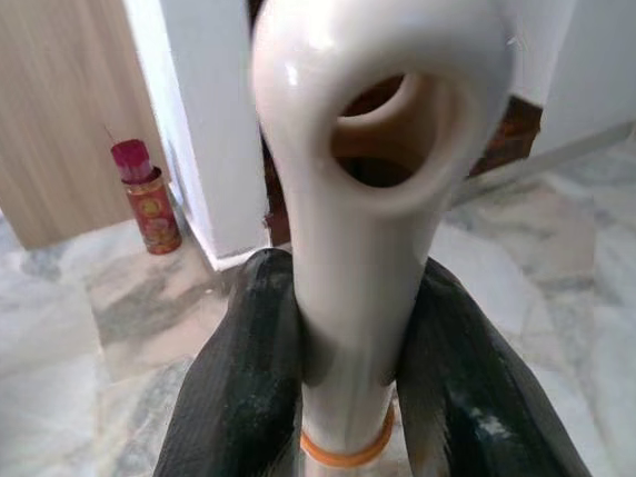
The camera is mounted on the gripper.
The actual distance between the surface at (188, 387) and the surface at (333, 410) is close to 4 cm.
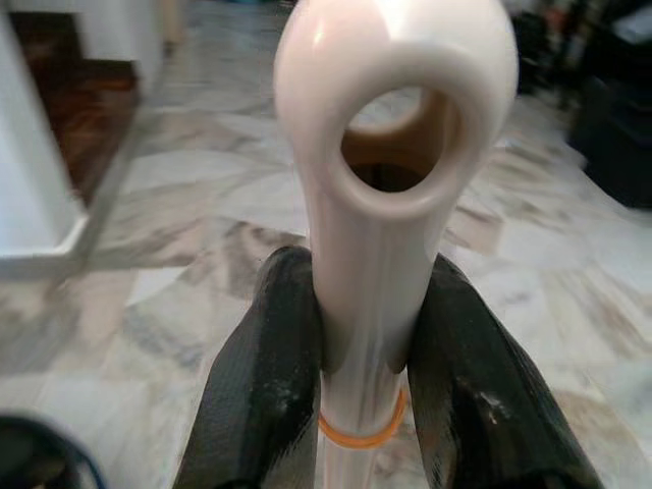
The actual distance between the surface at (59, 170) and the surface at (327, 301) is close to 118 cm.
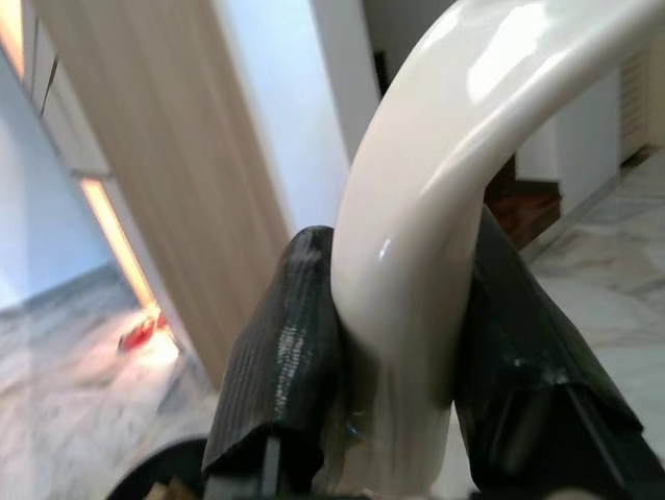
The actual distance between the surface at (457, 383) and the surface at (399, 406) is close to 1 cm.
